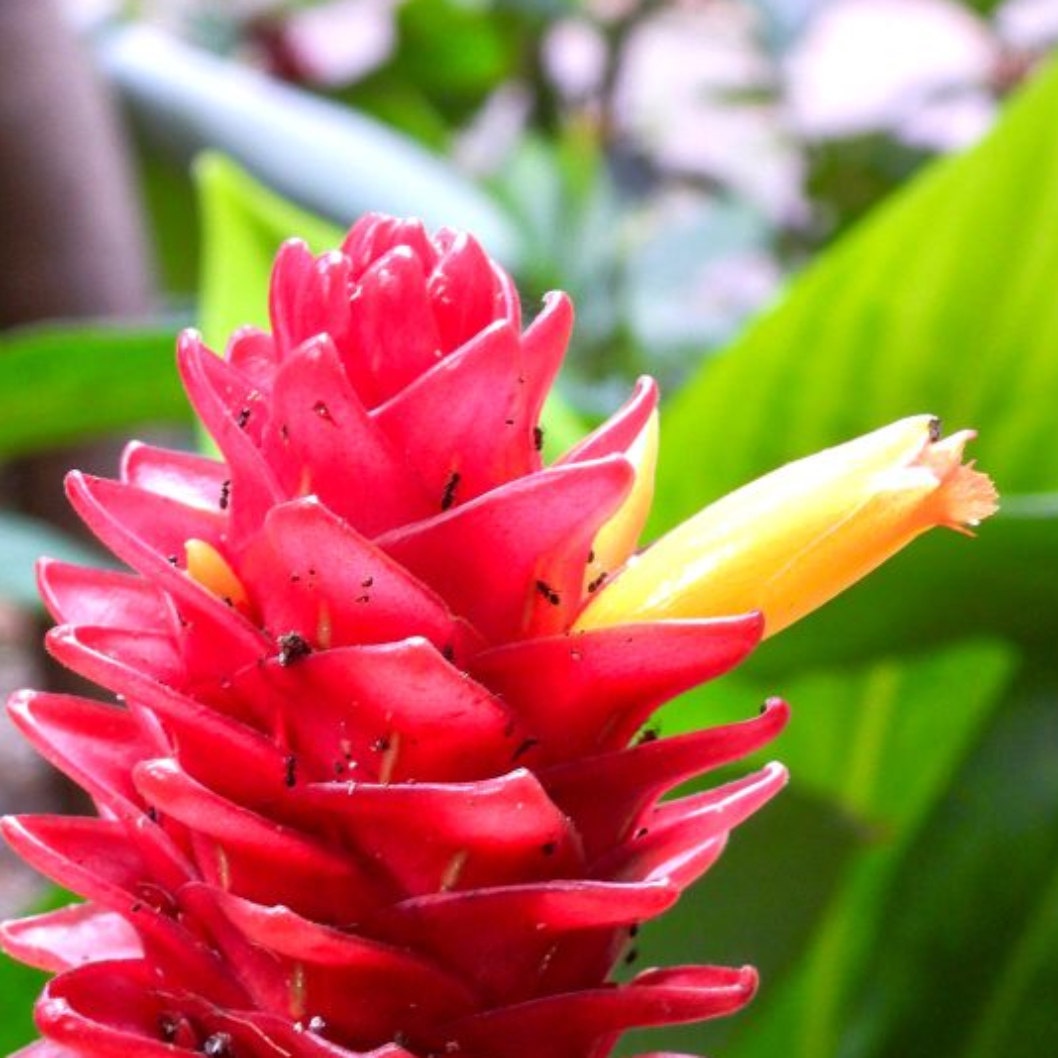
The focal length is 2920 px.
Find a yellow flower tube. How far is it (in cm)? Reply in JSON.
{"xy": [803, 531], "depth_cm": 33.2}
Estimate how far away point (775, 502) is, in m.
0.335
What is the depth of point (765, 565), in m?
0.333
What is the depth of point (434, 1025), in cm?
33.8
